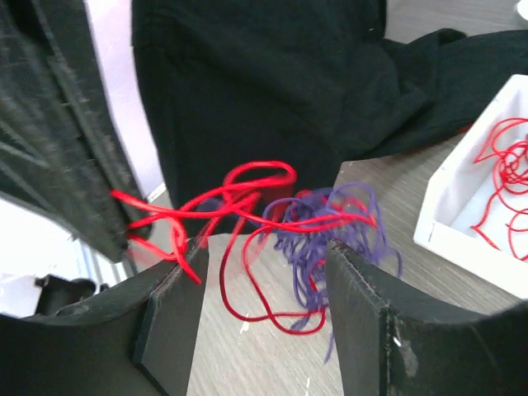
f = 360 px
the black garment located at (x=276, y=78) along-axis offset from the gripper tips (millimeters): 178
